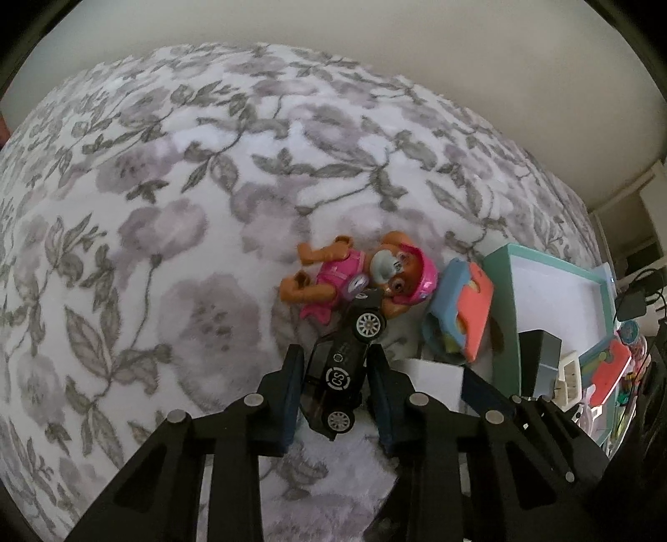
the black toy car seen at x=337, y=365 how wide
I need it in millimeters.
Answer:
~25 mm
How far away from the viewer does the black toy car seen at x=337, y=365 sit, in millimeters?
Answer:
~103 mm
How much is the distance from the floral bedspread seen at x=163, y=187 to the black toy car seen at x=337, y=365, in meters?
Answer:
~0.164 m
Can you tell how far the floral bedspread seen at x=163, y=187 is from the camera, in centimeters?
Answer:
~14.3 cm
